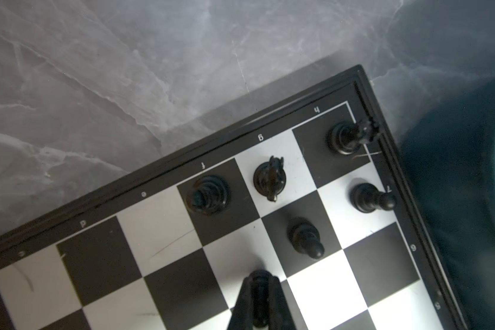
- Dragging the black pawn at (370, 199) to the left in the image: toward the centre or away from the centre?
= toward the centre
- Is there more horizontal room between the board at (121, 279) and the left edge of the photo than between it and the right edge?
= no
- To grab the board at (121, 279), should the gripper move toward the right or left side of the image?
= left
